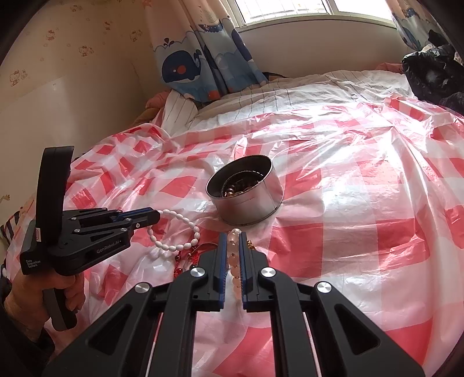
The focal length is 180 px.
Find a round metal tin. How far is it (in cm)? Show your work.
Pixel: (249, 209)
Edges: (216, 207), (276, 175)
Apparent size = sqrt((276 - 216)^2 + (207 - 175)^2) = 68 px
Real size ≈ 8.6 cm
Distance from the camera = focal length * real size / apparent size = 180 * 8.6 / 68 = 22.8 cm
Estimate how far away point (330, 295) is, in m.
0.056
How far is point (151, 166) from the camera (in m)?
0.542
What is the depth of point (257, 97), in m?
0.691
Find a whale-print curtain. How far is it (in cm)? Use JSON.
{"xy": [203, 49], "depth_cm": 69.6}
